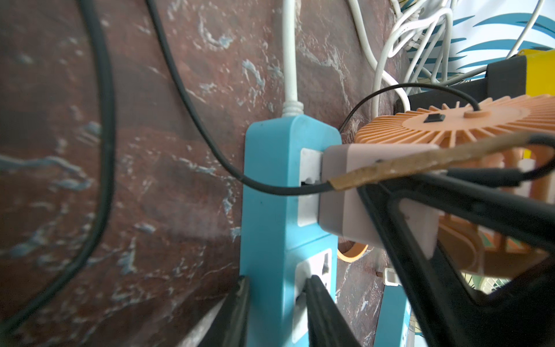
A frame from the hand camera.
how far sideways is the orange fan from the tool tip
10.2 centimetres right.
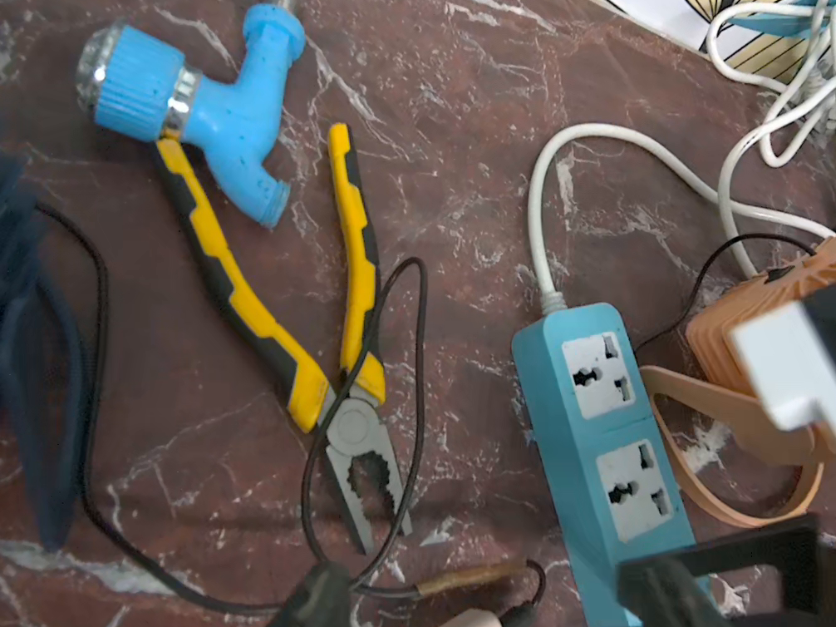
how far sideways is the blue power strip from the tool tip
5.5 centimetres right.
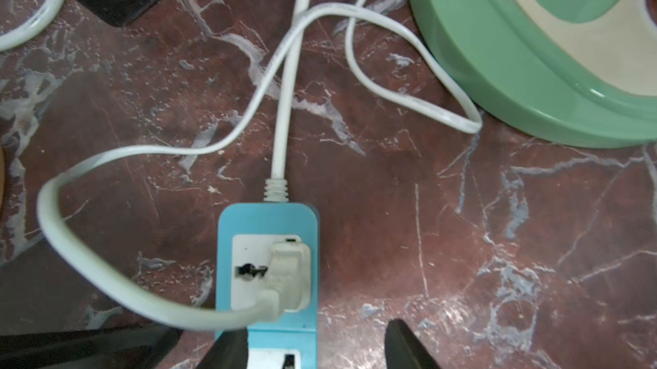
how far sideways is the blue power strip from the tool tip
3.5 centimetres left.
